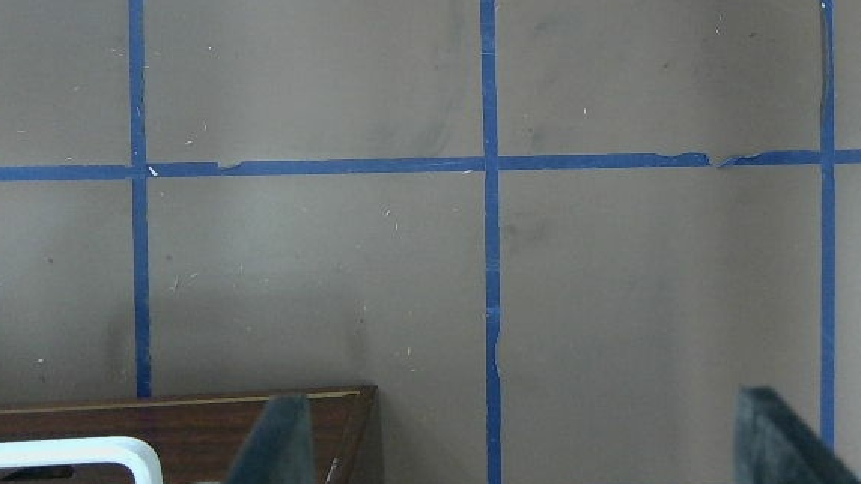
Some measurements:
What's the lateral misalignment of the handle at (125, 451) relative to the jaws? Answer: left: 18.7 centimetres
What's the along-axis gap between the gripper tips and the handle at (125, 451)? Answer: 18.3 centimetres
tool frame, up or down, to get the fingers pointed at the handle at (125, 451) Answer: down
